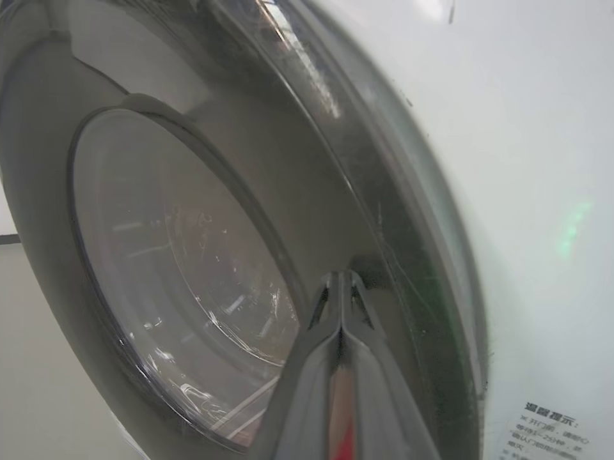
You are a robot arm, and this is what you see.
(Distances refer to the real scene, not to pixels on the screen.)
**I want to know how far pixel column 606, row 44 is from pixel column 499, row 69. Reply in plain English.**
About 26 millimeters.

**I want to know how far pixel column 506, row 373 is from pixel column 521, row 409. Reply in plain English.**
About 18 millimeters.

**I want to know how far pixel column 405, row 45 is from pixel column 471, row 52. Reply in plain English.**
About 23 millimeters.

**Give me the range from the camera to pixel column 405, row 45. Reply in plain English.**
It's about 107 millimeters away.

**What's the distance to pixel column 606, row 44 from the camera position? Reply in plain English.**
Estimated at 74 millimeters.

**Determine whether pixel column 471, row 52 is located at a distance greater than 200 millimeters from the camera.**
No.

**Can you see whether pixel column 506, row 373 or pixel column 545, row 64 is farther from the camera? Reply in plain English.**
Looks like pixel column 506, row 373.

